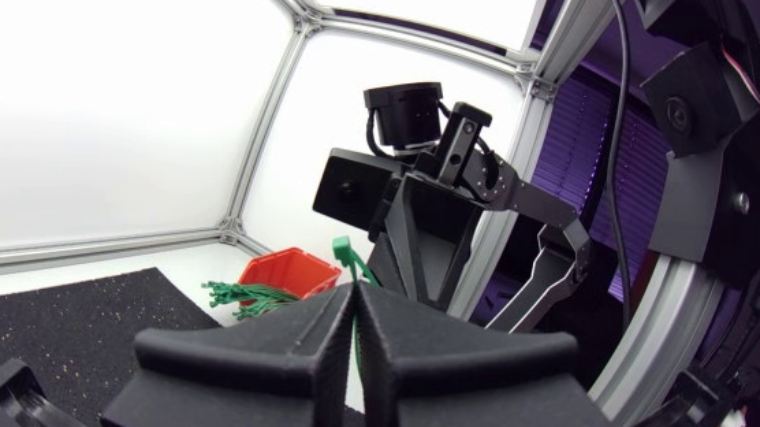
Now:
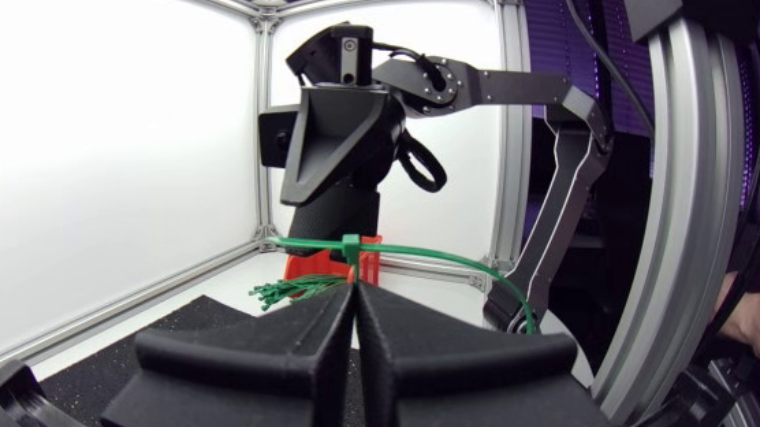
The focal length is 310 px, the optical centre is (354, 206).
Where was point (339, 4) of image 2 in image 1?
[384, 37]
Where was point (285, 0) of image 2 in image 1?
[333, 11]
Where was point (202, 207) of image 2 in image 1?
[181, 180]
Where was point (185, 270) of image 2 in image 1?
[144, 235]
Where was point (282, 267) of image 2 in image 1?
[239, 267]
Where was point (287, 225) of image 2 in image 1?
[253, 225]
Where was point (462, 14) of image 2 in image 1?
[494, 90]
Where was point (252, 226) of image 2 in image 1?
[219, 215]
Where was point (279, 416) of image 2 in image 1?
on the gripper
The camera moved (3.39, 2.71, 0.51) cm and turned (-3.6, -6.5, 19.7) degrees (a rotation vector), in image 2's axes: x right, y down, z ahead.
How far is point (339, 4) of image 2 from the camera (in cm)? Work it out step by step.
Same point in image 1: (384, 37)
Lens distortion: too large to triangulate
Depth ≈ 75.2 cm
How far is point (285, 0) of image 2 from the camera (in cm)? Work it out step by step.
Same point in image 1: (333, 11)
Lens distortion: too large to triangulate
Depth ≈ 78.8 cm
